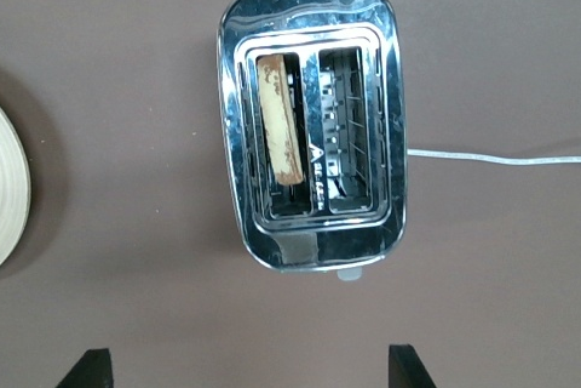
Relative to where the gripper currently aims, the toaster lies four centimetres right and six centimetres up.
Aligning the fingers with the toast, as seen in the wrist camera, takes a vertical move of eight centimetres up.
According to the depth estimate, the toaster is forty centimetres from the camera.
